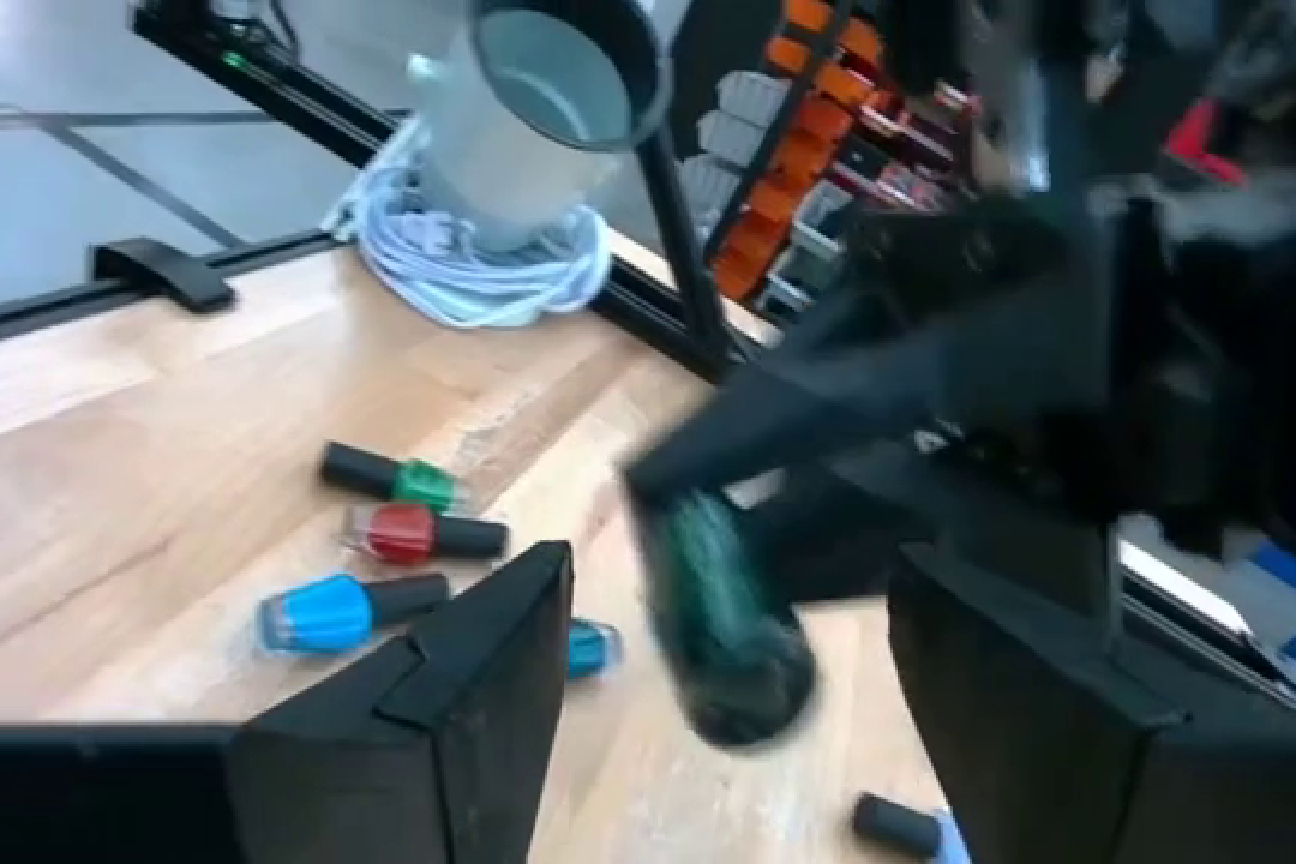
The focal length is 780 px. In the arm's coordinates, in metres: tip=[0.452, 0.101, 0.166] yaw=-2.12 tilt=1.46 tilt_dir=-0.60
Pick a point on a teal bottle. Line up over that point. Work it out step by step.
Teal bottle: at (718, 610)
Going straight down, the gripper lands at: (725, 568)
Offset right in the picture ≈ -0.003 m
Offset up in the picture ≈ -0.012 m
Picture right, in the arm's axes = (cos(yaw), sin(yaw)) = (cos(-2.12), sin(-2.12)) = (-0.522, -0.853)
Picture up, in the arm's axes = (-sin(yaw), cos(yaw)) = (0.853, -0.522)
Move = offset right × picture right + offset up × picture up = -0.003 × (-0.522, -0.853) + (-0.012) × (0.853, -0.522) = (-0.009, 0.009) m
Goal = tip + move = (0.452, 0.101) + (-0.009, 0.009) = (0.443, 0.110) m
Length of the move = √((-0.009)² + 0.009²) = 0.013 m
Lined up before the move (within 0.02 m)? 0.013 < 0.02, so yes
